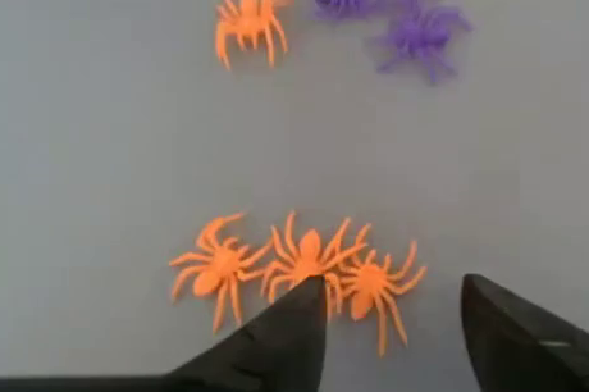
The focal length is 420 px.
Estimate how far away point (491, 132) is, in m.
0.127
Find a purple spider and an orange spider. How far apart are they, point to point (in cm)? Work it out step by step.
Purple spider: pixel (420, 32), depth: about 13.5 cm
Orange spider: pixel (249, 21), depth: about 13.9 cm
Difference across the image: about 5.7 cm
Depth difference = 13.9 - 13.5 = 0.4 cm
Straight-line distance = sqrt(difference across the image^2 + depth difference^2) = sqrt(5.7^2 + 0.4^2) = 5.7 cm
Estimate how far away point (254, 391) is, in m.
0.054
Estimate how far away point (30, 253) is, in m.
0.132
